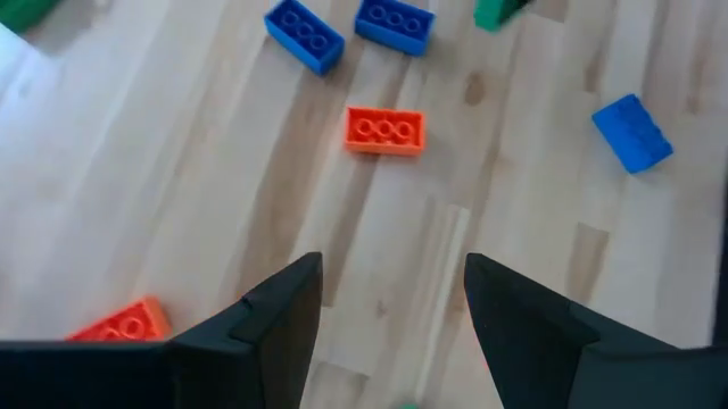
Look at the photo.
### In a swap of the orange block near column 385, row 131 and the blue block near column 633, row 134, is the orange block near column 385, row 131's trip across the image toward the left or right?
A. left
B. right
B. right

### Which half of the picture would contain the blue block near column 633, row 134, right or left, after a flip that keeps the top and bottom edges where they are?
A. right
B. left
B. left

